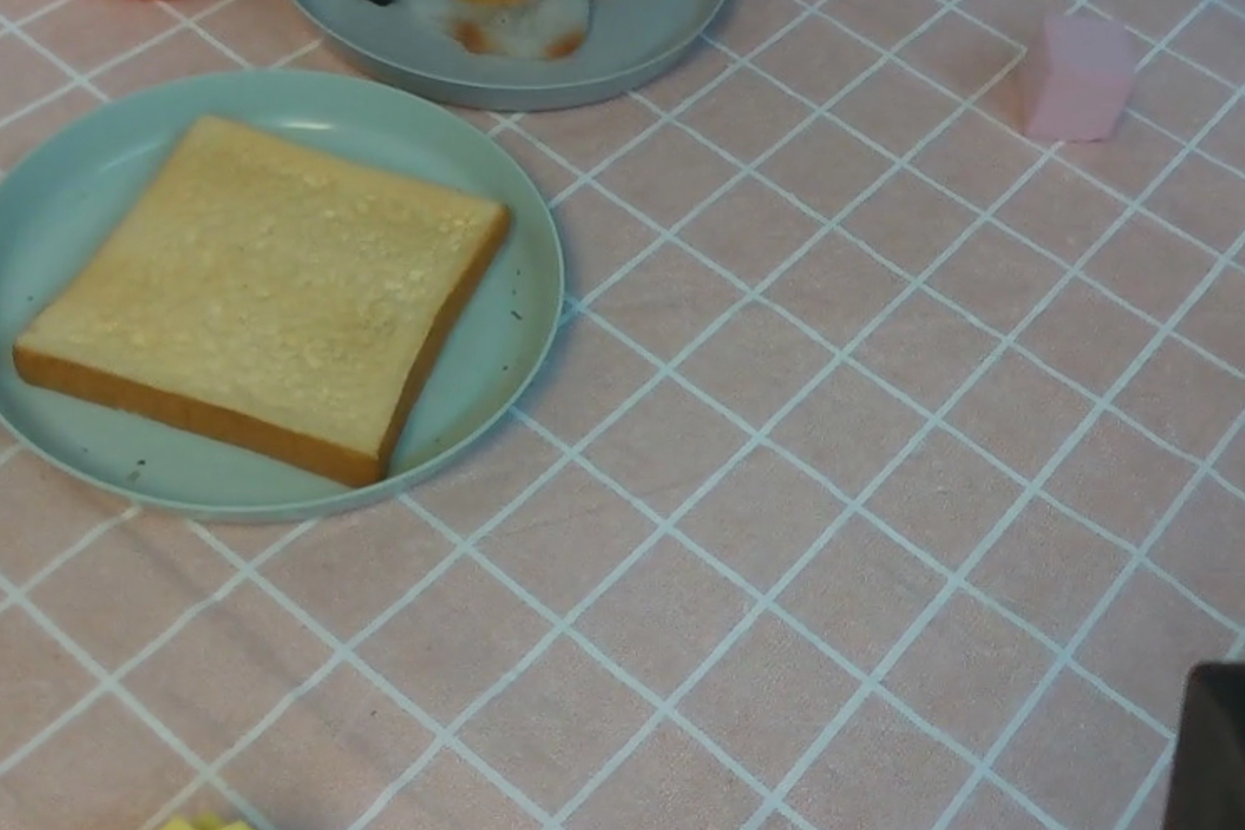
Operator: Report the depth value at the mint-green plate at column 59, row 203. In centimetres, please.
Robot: 51.2 cm
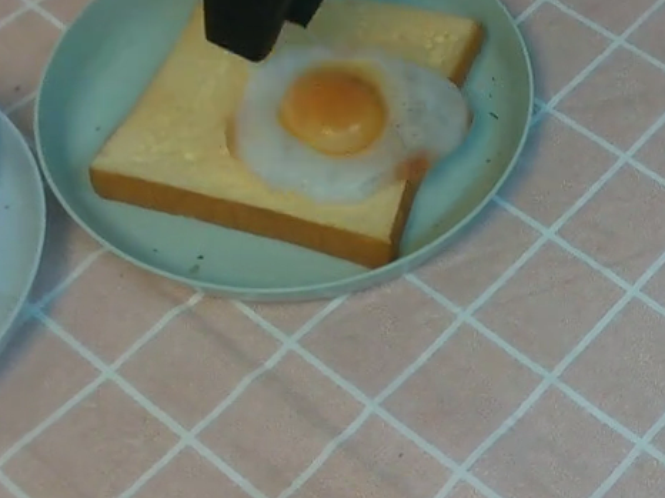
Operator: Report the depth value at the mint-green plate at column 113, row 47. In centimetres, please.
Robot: 52.5 cm
